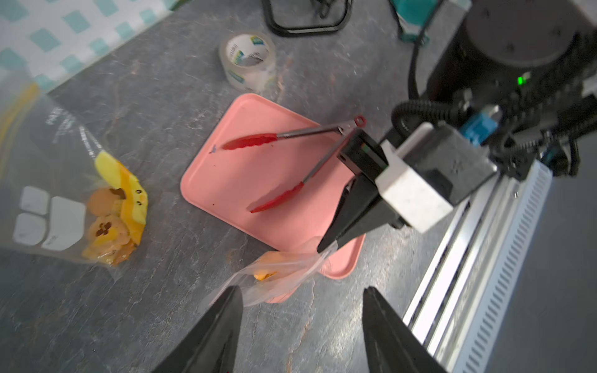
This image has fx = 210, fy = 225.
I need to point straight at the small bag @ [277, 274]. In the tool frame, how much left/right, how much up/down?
left 22 mm, then down 75 mm
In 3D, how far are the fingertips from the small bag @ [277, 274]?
109 mm
